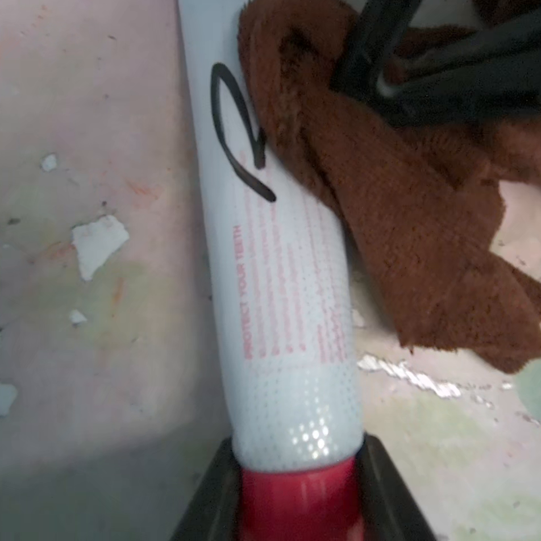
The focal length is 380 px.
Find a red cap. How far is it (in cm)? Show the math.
Pixel: (298, 503)
Opposite edges: (240, 498), (358, 498)
Apparent span = 358 − 240 = 118 px
Physical span ≈ 2.4 cm
Depth = focal length × physical span ÷ apparent span = 380 × 2.4 ÷ 118 = 7.7 cm
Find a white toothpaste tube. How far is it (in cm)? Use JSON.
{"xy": [284, 273], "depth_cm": 8.8}
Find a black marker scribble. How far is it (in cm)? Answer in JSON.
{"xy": [217, 112], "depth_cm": 9.9}
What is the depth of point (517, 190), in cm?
12.4
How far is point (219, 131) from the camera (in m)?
0.098
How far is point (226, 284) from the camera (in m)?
0.091
